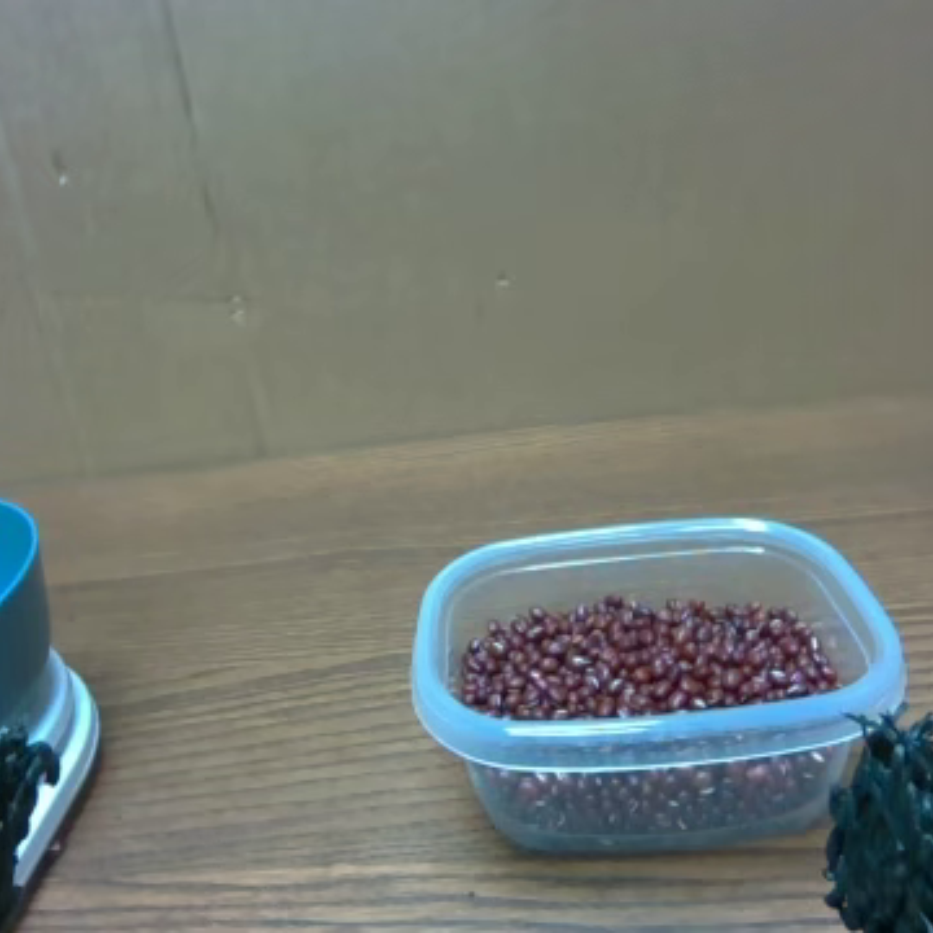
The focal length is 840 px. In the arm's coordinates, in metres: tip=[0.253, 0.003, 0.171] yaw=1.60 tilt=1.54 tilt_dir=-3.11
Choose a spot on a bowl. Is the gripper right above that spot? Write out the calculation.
Bowl: pixel (708, 778)
Spot straight below the gripper: below the picture
Gap right in the picture ≈ 0.062 m
Gap up in the picture ≈ 0.116 m
Picture right, in the arm's axes = (cos(yaw), sin(yaw)) = (cos(1.60), sin(1.60)) = (-0.029, 1.000)
Picture up, in the arm's axes = (-sin(yaw), cos(yaw)) = (-1.000, -0.029)
Move = gap right × picture right + gap up × picture up = 0.062 × (-0.029, 1.000) + 0.116 × (-1.000, -0.029) = (-0.118, 0.059) m
Target = tip + move = (0.253, 0.003) + (-0.118, 0.059) = (0.135, 0.062) m
Length of the move = √((-0.118)² + 0.059²) = 0.132 m
Lined up (within 0.02 m)? 0.132 ≥ 0.02, so no
